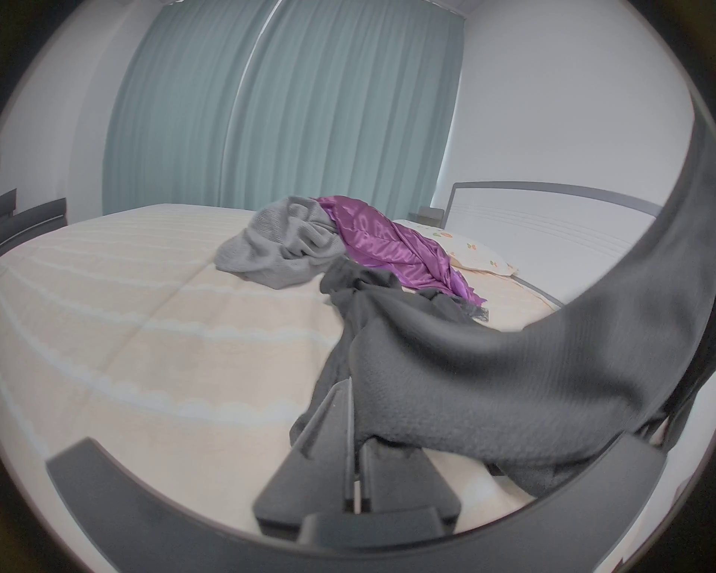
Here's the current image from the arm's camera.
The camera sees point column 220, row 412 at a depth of 90 mm.
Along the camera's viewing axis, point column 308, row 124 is 1122 mm out.
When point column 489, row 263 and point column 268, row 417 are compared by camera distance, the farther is point column 489, row 263.
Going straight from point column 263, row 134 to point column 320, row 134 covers 428 mm.
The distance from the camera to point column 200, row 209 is 825 mm.
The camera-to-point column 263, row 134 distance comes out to 1094 mm.
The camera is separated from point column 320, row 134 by 1167 mm.
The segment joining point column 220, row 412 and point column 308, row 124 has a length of 1640 mm.
